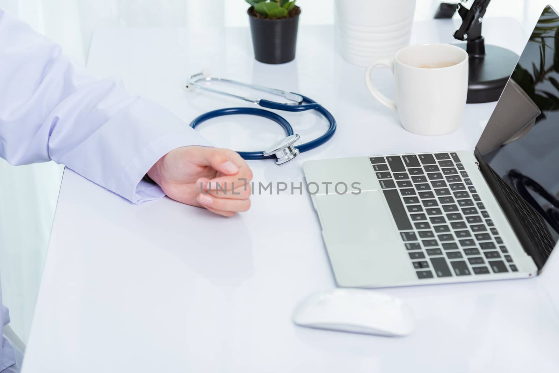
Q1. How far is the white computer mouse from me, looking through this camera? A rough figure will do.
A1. 0.74 meters

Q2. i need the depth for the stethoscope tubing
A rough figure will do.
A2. 1.04 meters

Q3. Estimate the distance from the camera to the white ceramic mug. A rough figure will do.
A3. 0.98 meters

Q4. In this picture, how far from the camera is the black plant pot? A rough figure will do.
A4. 1.18 meters

